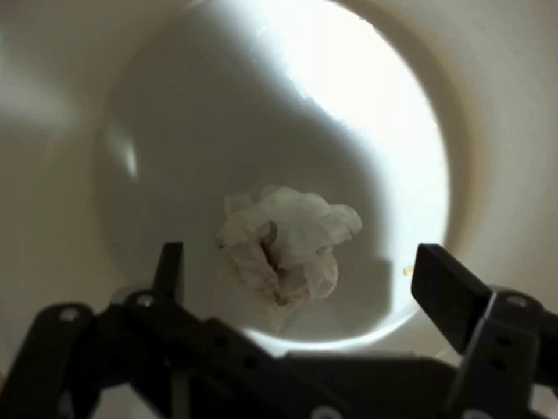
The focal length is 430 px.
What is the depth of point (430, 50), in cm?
19.0
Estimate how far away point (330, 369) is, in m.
0.092
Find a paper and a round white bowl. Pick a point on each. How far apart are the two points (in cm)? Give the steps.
Paper: pixel (287, 238), depth: about 16.6 cm
Round white bowl: pixel (23, 175), depth: about 14.3 cm
Offset across the image: about 9.5 cm
Depth offset = 16.6 - 14.3 = 2.3 cm
Distance = sqrt(offset across the image^2 + depth offset^2) = sqrt(9.5^2 + 2.3^2) = 9.8 cm
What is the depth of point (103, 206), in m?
0.200
